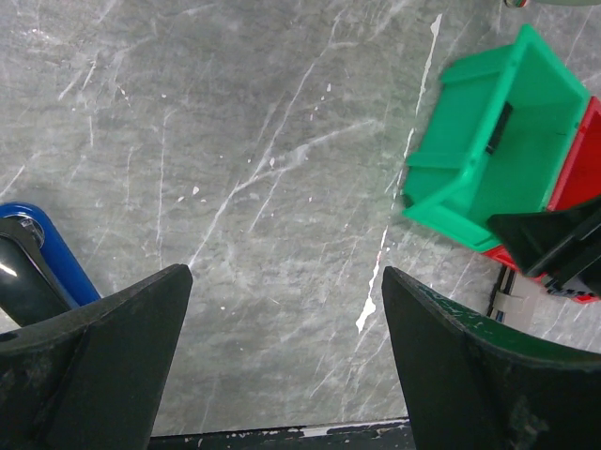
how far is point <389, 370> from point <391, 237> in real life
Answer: roughly 6.1 in
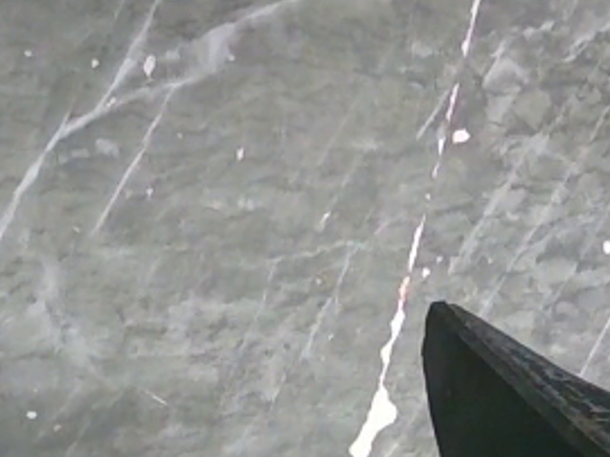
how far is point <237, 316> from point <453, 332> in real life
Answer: roughly 8.5 in
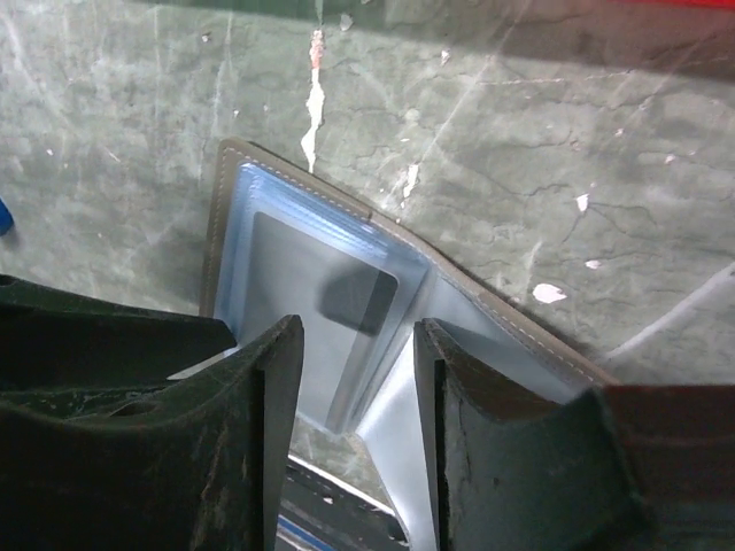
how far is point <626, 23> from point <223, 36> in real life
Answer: roughly 4.6 in
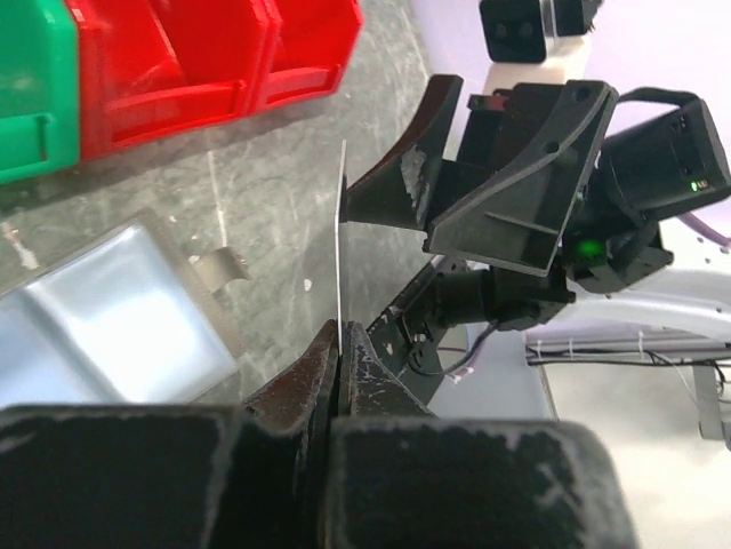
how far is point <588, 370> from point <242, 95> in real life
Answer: roughly 37.4 in
